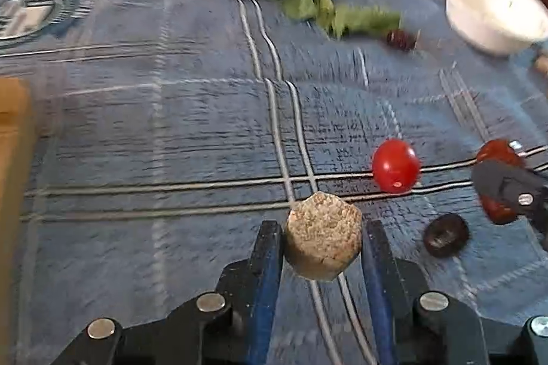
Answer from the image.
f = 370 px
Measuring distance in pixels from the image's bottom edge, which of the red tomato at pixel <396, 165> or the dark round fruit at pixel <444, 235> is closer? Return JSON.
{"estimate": "the dark round fruit"}
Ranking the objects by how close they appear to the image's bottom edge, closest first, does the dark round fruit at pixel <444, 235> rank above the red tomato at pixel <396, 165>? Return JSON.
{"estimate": "yes"}
